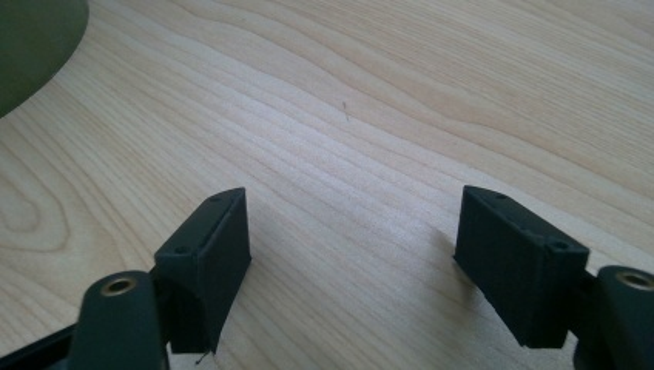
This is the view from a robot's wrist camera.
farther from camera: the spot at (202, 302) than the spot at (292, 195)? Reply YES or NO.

NO.

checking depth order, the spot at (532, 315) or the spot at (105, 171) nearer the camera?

Pretty sure it's the spot at (532, 315).

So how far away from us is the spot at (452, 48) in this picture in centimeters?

Looks like 15.6 centimetres.

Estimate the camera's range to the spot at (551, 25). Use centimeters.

Approximately 16.5 centimetres.

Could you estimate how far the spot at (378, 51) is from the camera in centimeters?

Looks like 15.5 centimetres.

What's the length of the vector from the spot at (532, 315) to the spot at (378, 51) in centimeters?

Close to 12.7 centimetres.

